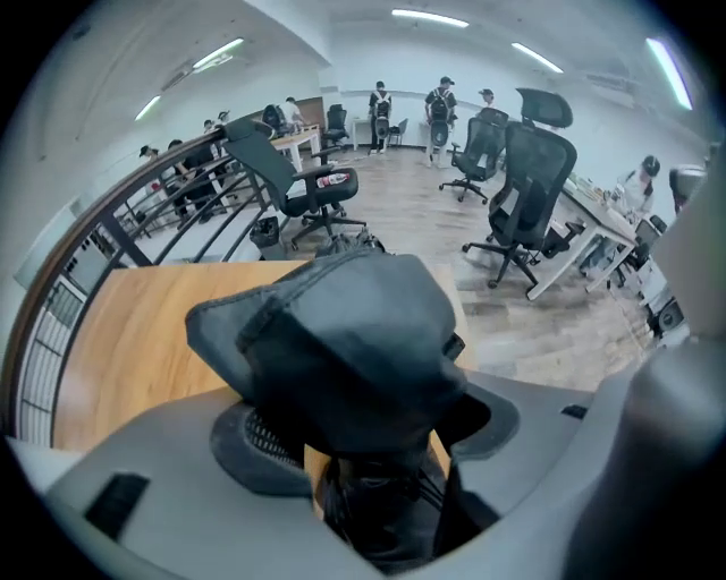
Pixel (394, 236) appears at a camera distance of 147.5 centimeters.
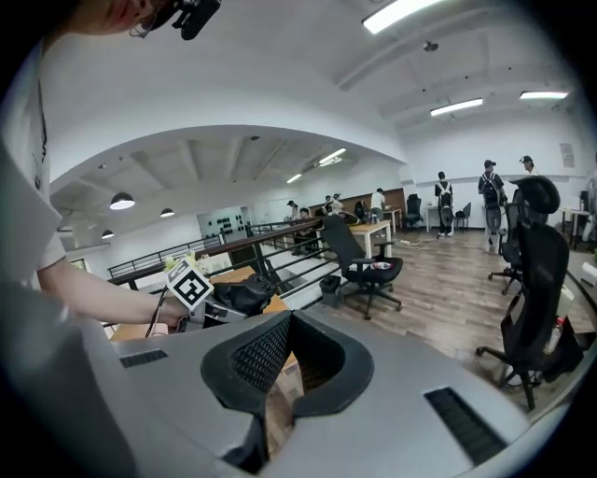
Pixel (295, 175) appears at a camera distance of 630.2 centimeters.
